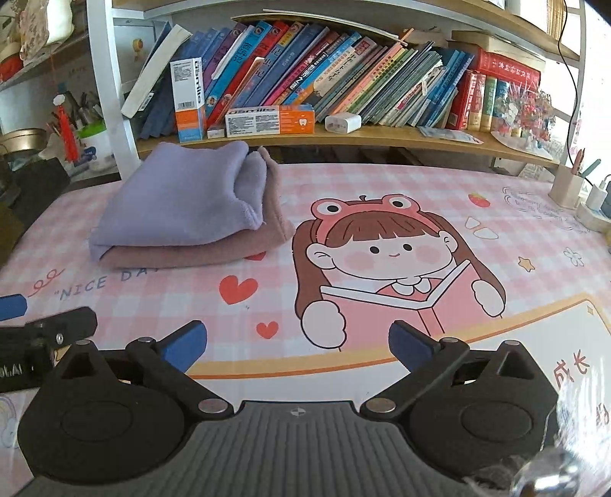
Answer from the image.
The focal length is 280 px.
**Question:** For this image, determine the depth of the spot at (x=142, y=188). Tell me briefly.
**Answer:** 28.3 cm.

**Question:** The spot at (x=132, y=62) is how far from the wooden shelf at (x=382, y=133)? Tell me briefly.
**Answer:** 50.4 cm or so.

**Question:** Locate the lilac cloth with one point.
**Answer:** (x=179, y=199)

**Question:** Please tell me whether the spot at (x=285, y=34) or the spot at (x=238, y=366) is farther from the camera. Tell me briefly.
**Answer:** The farther one is the spot at (x=285, y=34).

